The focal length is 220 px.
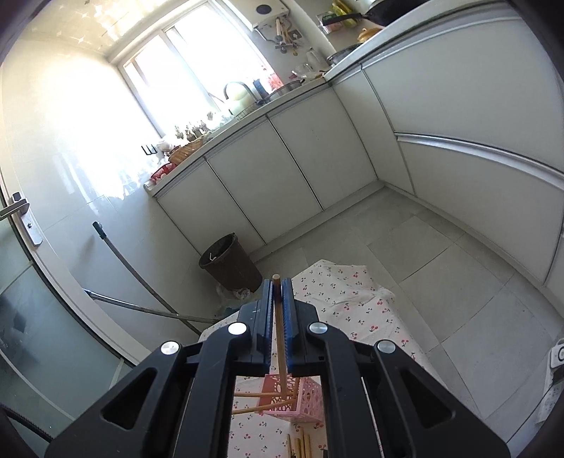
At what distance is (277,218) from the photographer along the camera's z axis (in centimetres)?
129.3

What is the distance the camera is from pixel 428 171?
2.203 feet

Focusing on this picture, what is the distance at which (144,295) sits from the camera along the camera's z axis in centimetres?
75.0

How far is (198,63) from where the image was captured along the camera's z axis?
134.1 centimetres

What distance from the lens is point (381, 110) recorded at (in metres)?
0.722

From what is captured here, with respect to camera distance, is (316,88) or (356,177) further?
(356,177)

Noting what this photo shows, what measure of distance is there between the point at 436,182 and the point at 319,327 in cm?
84.9

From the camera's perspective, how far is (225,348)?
0.215ft

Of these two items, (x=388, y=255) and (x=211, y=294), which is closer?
(x=388, y=255)

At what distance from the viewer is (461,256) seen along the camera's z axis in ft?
1.925

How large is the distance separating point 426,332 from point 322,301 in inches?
14.40

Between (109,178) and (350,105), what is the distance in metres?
1.308

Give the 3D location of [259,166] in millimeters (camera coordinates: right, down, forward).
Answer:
(-104, -364, 1147)

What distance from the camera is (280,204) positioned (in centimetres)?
125.3

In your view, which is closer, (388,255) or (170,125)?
(388,255)

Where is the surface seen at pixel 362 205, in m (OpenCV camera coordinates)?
(0.521, -0.168, 1.264)

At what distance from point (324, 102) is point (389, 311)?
42.55 inches

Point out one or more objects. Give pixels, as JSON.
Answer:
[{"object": "wooden chopstick", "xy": [279, 335]}, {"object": "holder", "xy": [294, 398]}]
